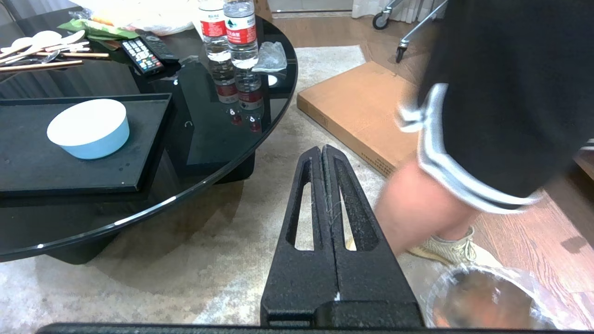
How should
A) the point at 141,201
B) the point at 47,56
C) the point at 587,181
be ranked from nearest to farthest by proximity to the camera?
1. the point at 141,201
2. the point at 47,56
3. the point at 587,181

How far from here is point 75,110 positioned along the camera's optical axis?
1.739 ft

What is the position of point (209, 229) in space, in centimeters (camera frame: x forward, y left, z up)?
(89.8, 26.2, -18.5)

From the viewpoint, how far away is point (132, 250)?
854mm

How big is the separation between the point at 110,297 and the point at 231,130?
22.45 inches

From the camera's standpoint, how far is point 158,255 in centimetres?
84.3

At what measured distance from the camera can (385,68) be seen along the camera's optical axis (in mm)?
1366

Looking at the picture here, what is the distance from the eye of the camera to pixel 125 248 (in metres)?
0.859

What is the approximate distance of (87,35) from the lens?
801 mm

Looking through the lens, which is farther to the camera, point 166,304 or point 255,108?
point 166,304

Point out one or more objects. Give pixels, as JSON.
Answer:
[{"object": "trash bin", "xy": [492, 302]}]

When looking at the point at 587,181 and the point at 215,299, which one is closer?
the point at 215,299

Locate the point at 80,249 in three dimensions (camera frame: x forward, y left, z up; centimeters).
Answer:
(79.5, 57.5, -21.7)

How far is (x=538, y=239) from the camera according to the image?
2.938 feet

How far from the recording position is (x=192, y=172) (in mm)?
502

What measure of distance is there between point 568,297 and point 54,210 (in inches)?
46.03

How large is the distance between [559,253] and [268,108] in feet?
3.095

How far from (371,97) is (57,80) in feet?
3.339
